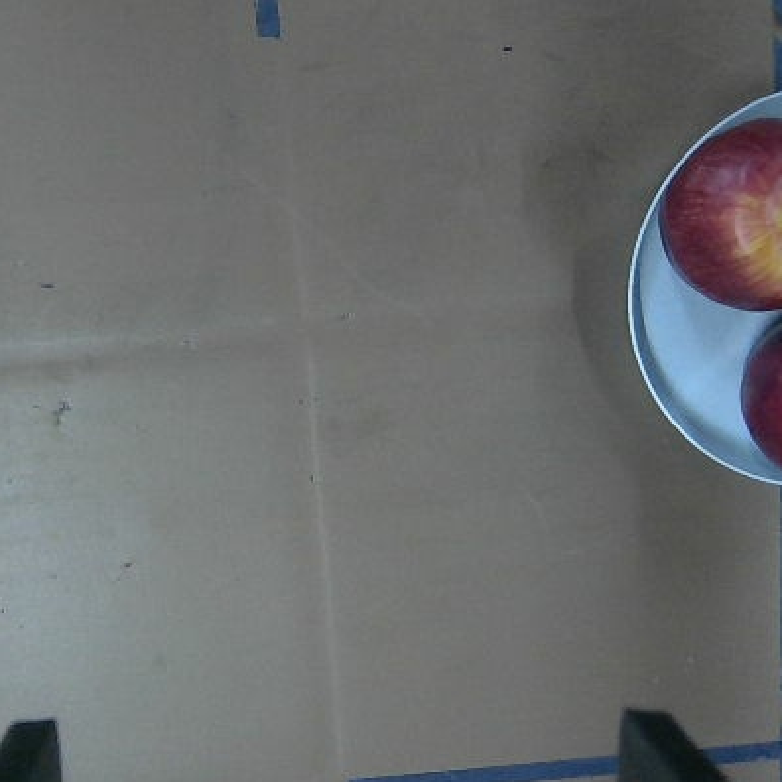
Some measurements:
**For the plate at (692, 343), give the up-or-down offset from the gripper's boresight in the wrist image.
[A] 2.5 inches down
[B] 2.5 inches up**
B

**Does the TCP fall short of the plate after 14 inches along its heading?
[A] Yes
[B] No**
B

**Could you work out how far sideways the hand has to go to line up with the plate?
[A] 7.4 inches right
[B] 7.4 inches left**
A

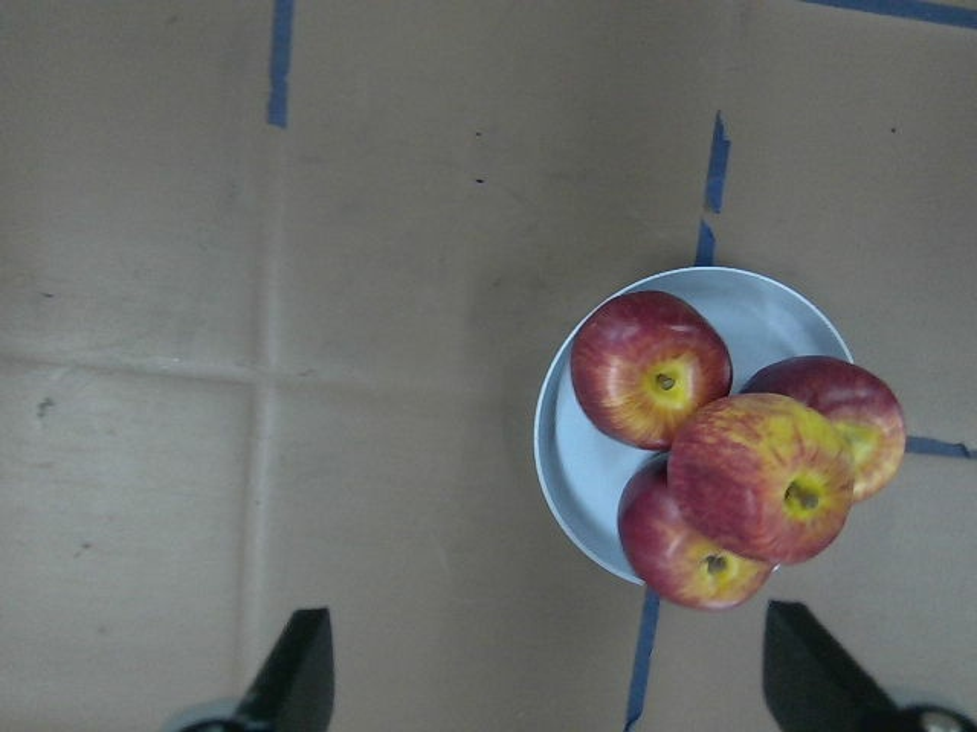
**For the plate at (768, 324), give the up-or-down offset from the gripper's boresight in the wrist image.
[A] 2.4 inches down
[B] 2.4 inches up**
B

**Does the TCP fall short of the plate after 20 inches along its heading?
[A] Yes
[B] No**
B

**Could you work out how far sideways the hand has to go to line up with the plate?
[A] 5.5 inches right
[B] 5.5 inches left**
A

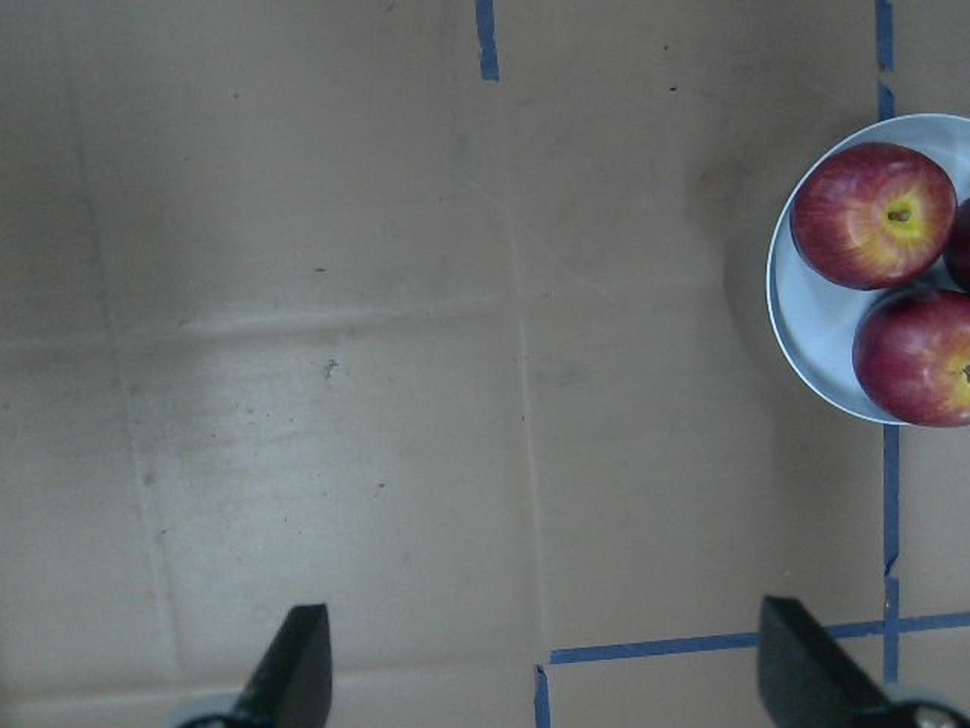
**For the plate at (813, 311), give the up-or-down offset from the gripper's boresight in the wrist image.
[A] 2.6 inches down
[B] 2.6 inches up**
B

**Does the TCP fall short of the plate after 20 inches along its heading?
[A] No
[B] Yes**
A

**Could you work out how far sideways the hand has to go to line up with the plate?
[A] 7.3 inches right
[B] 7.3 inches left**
A

